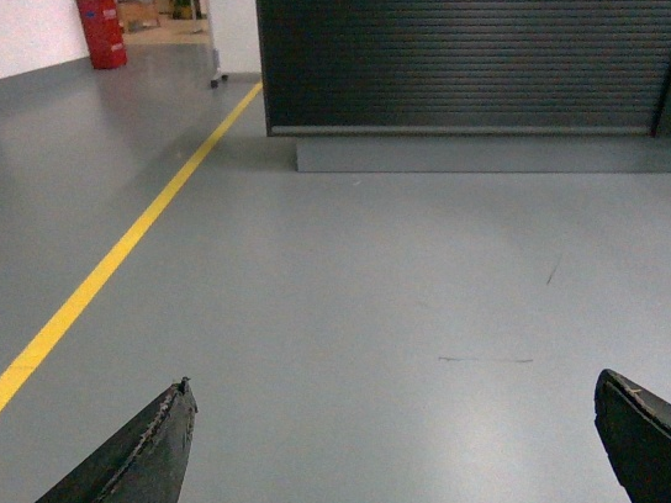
Which is nearer to us in this shot, point column 654, row 126 or point column 482, row 443?
=> Point column 482, row 443 sits closer.
Judge whether point column 613, row 89 lies more than 1 meter away from the camera. (Y/N)
=> Y
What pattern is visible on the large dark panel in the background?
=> The panel has a pattern of narrow horizontal slats.
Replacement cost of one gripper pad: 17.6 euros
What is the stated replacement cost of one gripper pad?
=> 17.6 euros
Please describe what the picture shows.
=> The picture shows a smooth grey indoor floor with a yellow line along the left, a dark slatted shutter-like panel at the back, a red object in the upper left corner, and two dark gripper fingers at the bottom edges.
How much distance separates the camera from the point at column 473, row 51?
=> Depth: 1.60 meters.
Please compare point column 498, row 477 and point column 406, row 110 and say which is nearer to the camera.
=> That would be point column 498, row 477.
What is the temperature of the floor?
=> The photo cannot tell that.
